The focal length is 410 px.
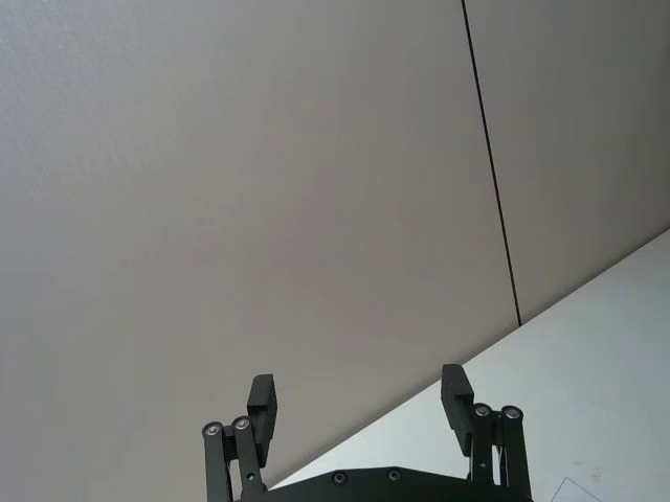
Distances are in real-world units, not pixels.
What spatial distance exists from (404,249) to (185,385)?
0.859 ft

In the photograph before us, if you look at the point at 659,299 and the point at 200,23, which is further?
the point at 659,299

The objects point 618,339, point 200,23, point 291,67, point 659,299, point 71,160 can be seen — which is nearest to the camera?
point 71,160

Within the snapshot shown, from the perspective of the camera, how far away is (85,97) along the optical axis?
30.6 cm

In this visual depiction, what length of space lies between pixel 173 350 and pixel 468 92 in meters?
0.415

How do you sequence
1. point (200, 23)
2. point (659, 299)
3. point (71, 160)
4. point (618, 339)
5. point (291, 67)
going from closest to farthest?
point (71, 160), point (200, 23), point (291, 67), point (618, 339), point (659, 299)

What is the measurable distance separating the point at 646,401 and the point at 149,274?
435 mm

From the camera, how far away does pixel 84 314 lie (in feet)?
1.073

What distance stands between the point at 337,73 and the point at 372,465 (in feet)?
1.165

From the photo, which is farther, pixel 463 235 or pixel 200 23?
pixel 463 235

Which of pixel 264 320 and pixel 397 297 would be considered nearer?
pixel 264 320

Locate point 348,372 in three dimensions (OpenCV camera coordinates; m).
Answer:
(0.015, 0.131, 0.448)

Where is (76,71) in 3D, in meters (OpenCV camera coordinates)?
(-0.190, -0.134, 0.301)

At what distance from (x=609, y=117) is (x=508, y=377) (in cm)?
44.2

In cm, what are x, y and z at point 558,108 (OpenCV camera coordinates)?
(29.9, -19.3, 54.4)

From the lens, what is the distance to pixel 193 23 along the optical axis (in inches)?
13.04

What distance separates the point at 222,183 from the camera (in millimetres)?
360

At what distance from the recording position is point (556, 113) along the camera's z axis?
21.37 inches

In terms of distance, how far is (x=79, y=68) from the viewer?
0.302m

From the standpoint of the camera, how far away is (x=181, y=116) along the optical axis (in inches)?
13.28

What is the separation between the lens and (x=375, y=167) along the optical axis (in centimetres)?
42.8

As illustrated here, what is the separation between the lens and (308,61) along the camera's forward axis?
1.244ft

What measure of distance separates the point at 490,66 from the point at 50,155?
456 millimetres
